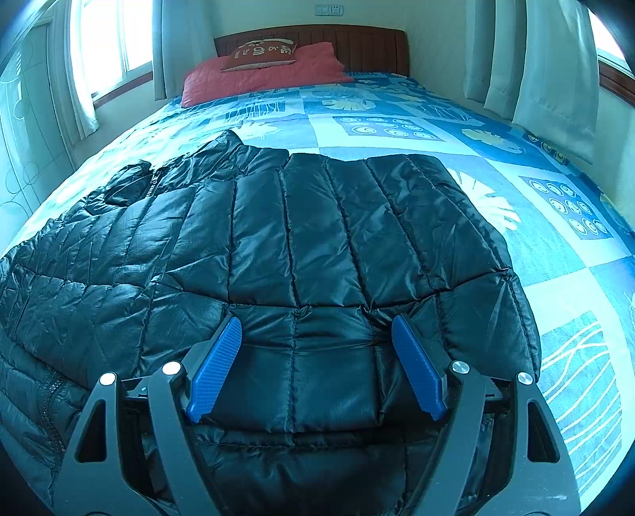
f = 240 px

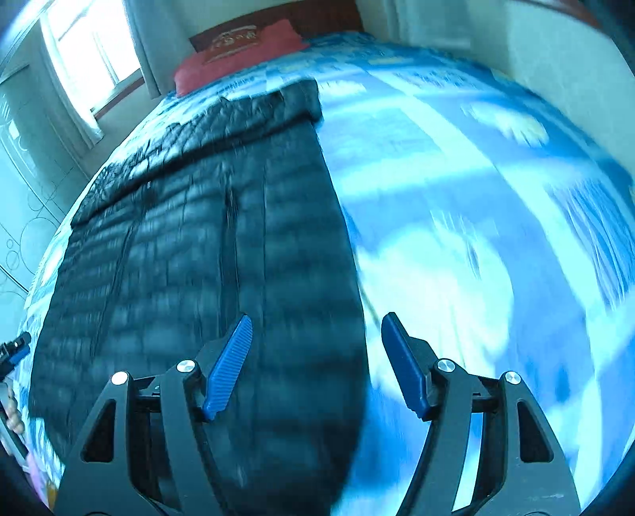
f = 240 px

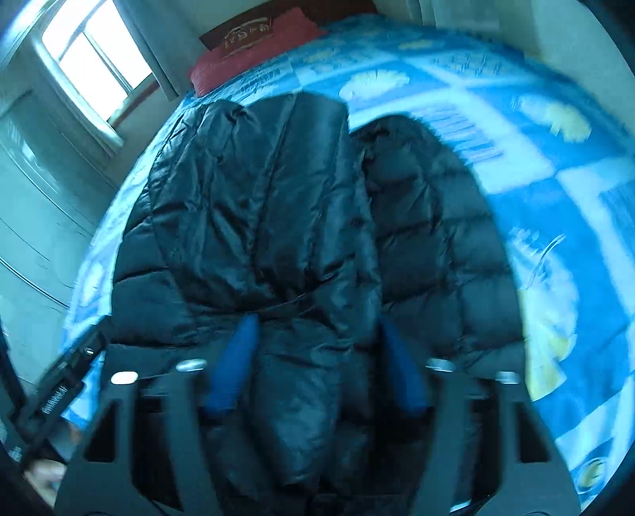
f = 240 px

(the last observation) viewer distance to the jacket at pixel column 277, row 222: 4.9 inches
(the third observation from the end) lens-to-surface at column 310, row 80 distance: 33.0 inches
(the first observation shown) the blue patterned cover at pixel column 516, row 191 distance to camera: 8.3 inches
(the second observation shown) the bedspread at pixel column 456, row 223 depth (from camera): 6.5 inches
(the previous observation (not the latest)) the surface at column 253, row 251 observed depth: 7.1 inches
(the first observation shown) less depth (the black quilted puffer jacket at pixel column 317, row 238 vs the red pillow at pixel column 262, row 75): the black quilted puffer jacket
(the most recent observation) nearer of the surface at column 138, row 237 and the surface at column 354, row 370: the surface at column 354, row 370
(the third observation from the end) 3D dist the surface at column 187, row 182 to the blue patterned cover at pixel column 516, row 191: 14.4 inches
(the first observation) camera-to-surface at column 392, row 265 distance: 5.0 inches
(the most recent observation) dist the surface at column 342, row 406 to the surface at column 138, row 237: 6.7 inches
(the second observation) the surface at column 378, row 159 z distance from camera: 9.0 inches
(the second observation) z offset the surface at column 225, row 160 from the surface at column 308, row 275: 4.1 inches
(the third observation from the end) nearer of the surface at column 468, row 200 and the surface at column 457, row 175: the surface at column 468, row 200
